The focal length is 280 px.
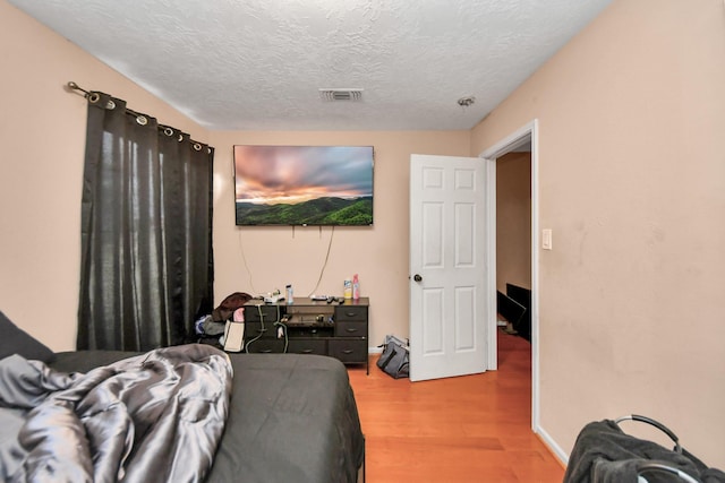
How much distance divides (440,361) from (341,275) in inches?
52.3

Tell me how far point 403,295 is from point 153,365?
98.8 inches

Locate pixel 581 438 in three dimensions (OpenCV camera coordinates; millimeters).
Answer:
(692, 622, 895)

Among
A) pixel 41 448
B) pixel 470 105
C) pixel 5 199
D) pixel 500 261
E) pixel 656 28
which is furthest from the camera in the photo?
pixel 500 261

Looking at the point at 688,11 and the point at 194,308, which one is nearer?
the point at 688,11

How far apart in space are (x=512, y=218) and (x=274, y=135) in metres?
3.37

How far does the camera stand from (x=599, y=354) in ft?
4.75

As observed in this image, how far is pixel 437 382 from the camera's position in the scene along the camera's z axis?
260 cm

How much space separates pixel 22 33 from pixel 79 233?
42.4 inches

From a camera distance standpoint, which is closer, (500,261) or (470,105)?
(470,105)

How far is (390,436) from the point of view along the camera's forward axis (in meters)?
1.89

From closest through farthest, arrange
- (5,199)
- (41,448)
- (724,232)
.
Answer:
1. (41,448)
2. (724,232)
3. (5,199)

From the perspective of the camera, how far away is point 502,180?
411cm

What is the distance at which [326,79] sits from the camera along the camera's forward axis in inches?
83.0

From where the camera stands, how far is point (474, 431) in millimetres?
1933

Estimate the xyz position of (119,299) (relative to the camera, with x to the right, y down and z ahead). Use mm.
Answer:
(-1651, 393, 1928)

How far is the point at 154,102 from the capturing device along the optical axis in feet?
7.81

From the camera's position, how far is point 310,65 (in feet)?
6.32

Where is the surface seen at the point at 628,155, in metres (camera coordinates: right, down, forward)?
(1.21, -0.39, 1.30)

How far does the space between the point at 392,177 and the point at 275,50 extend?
1.72m

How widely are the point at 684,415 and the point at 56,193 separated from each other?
3185 mm

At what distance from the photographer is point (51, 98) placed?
1618mm

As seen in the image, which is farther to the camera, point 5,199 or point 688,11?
point 5,199
